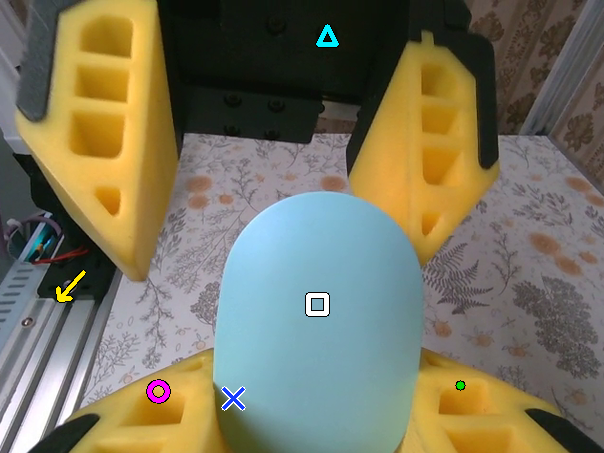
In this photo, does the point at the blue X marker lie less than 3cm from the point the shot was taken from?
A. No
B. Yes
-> A
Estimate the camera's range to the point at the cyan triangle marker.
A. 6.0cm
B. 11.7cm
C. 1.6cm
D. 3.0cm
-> B
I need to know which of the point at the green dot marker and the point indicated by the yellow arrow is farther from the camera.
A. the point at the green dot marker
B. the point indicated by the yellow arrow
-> B
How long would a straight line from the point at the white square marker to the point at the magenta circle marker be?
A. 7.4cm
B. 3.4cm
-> B
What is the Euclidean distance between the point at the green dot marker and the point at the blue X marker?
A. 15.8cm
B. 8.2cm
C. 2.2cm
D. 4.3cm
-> D
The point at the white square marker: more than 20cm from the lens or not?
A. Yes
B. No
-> B
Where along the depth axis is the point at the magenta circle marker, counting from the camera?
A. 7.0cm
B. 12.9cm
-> A
